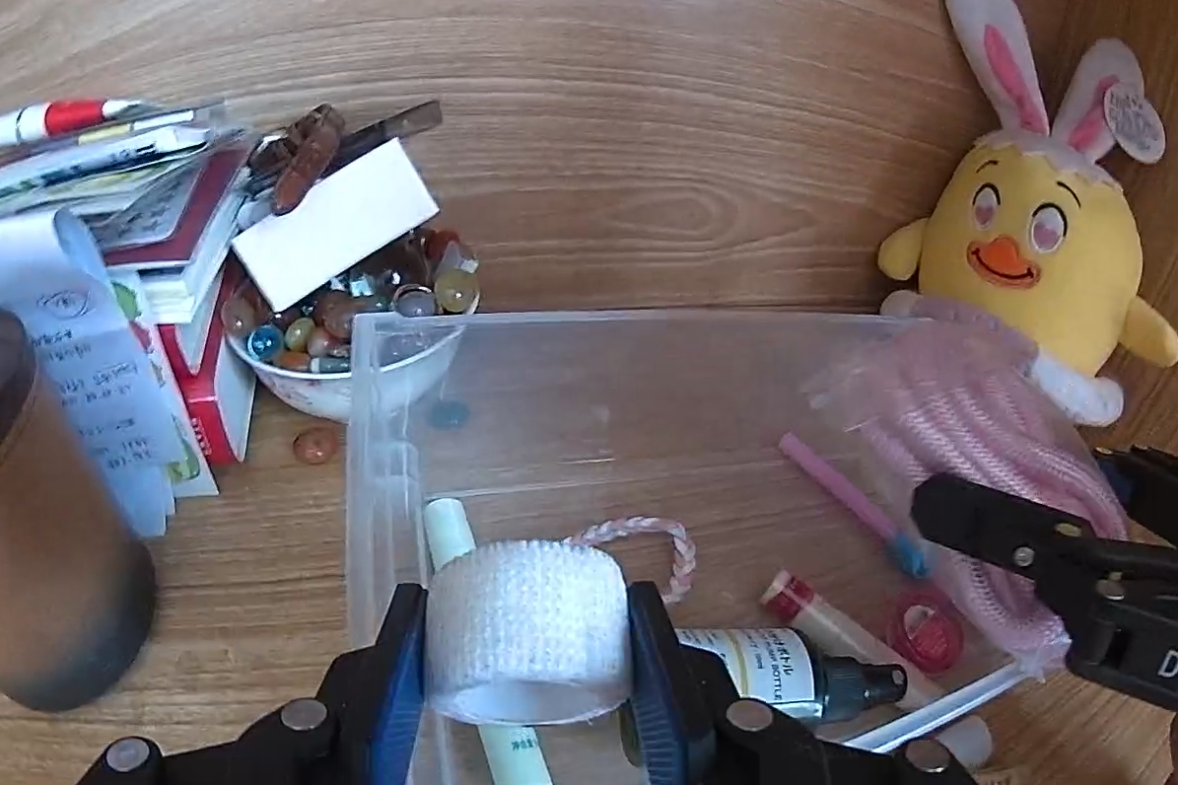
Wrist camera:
Q1. If the white bandage roll @ (525, 642) is going to bump into the red tape roll @ (925, 630) by moving sideways, it has to move which way in the picture, left or right?
A1. right

Q2. If you slide a card upward over the picture from the bottom, which of the pale green tube or the red tape roll @ (925, 630) disappears later?
A2. the red tape roll

Q3. If the pale green tube and the small dark bottle @ (787, 670) exchange spots in this image, where does the pale green tube sit relative to the small dark bottle @ (787, 670), left or right?
A3. right

Q4. Which direction should a lid resting on the red tape roll @ (925, 630) be shifted in the image to cover the pale green tube instead, right or left?
A4. left

Q5. Is it correct to say that the white bandage roll @ (525, 642) sits nearer to the camera than the red tape roll @ (925, 630)?
A5. yes

Q6. If this scene were split into depth-ordered layers for compositing, would the layer for the white bandage roll @ (525, 642) sit above the layer for the red tape roll @ (925, 630)?
A6. yes

